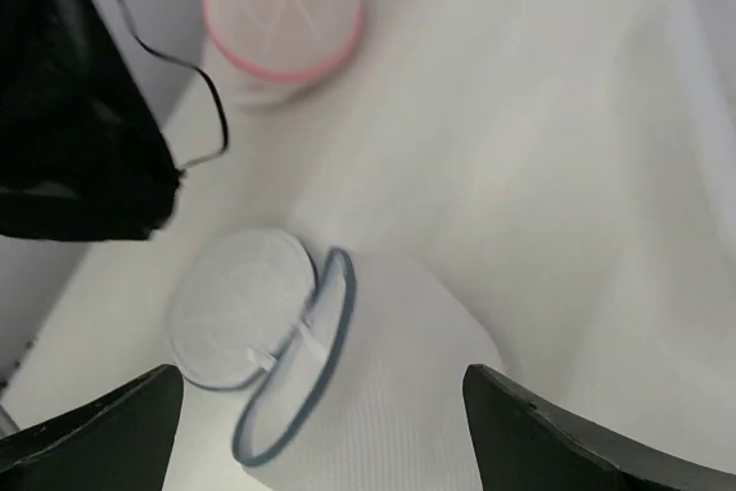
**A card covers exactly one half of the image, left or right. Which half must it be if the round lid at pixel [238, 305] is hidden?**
Left

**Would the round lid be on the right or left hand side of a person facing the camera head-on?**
Right

